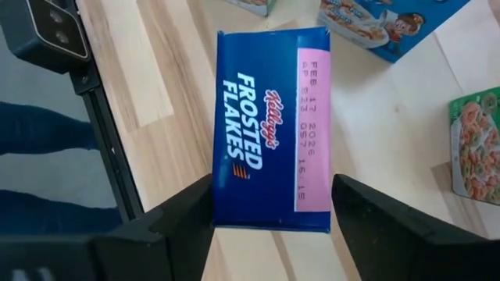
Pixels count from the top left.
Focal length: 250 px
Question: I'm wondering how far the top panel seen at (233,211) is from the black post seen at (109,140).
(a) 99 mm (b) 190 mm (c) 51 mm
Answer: b

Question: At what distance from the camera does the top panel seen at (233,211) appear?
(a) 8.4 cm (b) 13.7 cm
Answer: a

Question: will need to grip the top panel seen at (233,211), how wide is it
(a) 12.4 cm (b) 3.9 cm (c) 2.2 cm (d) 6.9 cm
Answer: b

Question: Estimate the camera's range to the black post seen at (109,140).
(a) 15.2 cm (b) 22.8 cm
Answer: b

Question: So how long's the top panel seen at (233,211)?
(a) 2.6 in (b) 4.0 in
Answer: a

